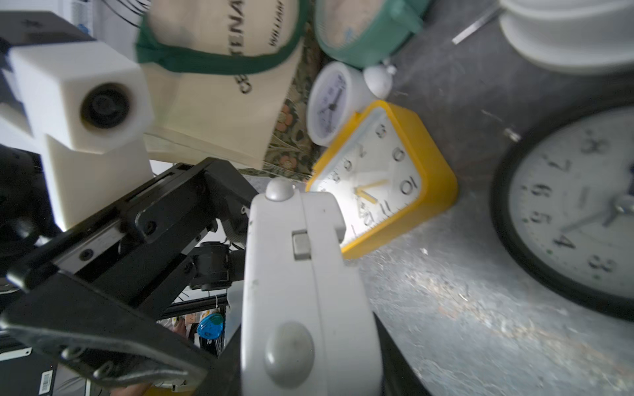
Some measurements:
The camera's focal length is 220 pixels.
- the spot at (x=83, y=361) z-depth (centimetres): 10.2
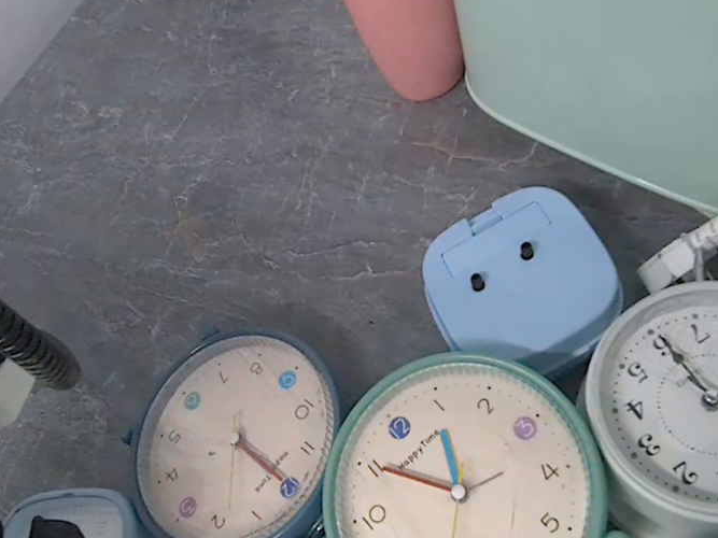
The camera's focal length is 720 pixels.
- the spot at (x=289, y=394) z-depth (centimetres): 38.9
